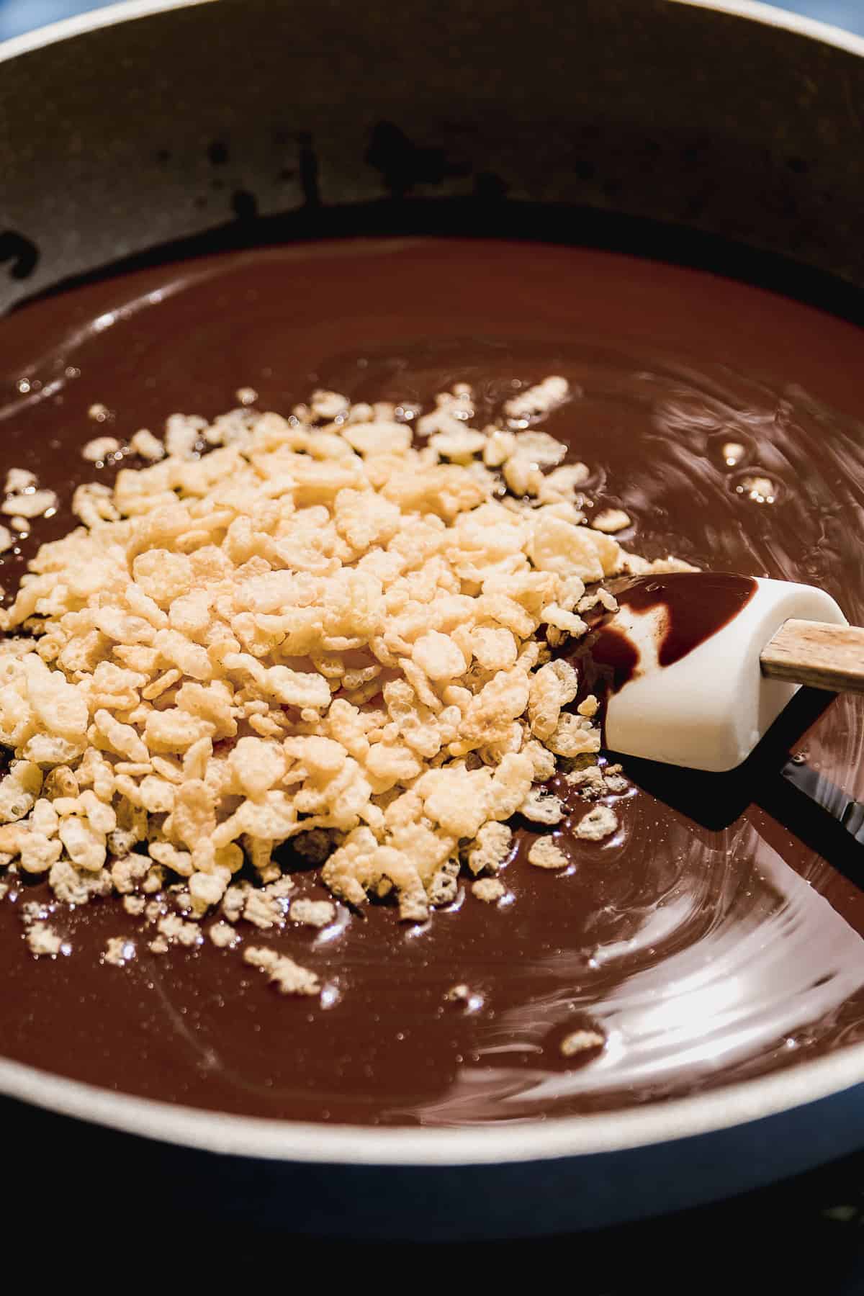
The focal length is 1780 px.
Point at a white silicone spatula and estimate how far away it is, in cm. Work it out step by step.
Pixel: (718, 662)
Edges: (609, 691), (863, 628)
Size in pixels = sqrt((863 - 609)^2 + (691 - 628)^2) = 262 px
Physical size: about 7.5 cm
Depth = focal length * physical size / size in pixels = 1780 * 7.5 / 262 = 51.0 cm
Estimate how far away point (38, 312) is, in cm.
68.2
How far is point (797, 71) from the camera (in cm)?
65.0
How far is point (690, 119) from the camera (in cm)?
67.8
